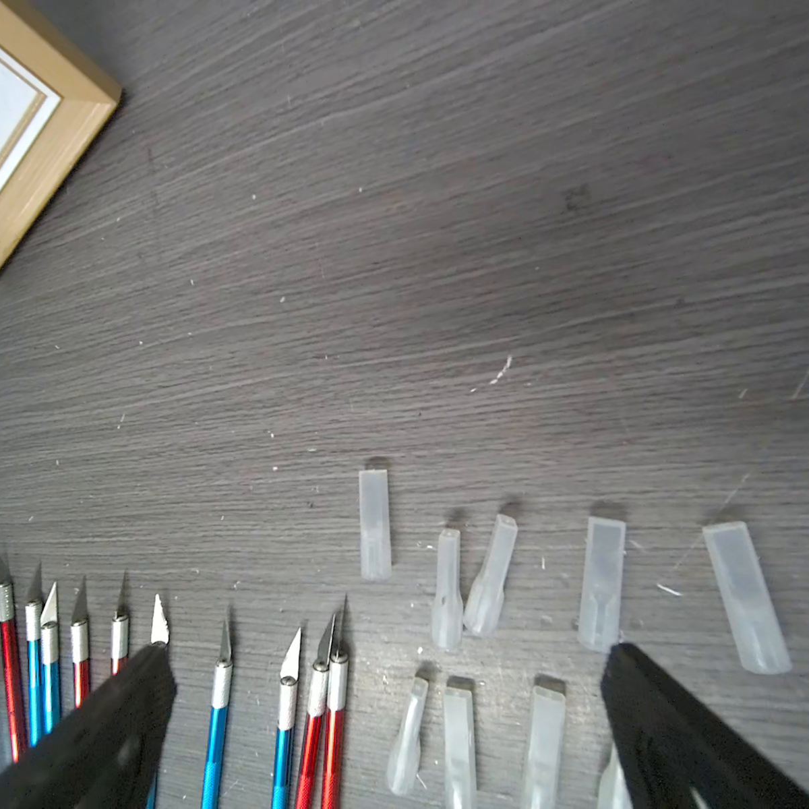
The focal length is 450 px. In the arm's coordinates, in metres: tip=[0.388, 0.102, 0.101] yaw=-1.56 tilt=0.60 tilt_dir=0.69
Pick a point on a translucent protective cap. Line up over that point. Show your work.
Translucent protective cap: pixel (745, 594)
Going straight down, the gripper lands at: (485, 552)
Offset right in the image ≈ 0.081 m
Offset up in the image ≈ -0.004 m
Image right, in the arm's axes = (cos(yaw), sin(yaw)) = (cos(-1.56), sin(-1.56)) = (0.011, -1.000)
Image up, in the arm's axes = (-sin(yaw), cos(yaw)) = (1.000, 0.011)
Move = offset right · image right + offset up · image up = 0.081 · (0.011, -1.000) + (-0.004) · (1.000, 0.011) = (-0.003, -0.081) m
Goal = tip + move = (0.388, 0.102) + (-0.003, -0.081) = (0.385, 0.021) m
Distance to move = √((-0.003)² + (-0.081)²) = 0.081 m
Lined up already (within 0.02 m)? 0.081 ≥ 0.02, so no
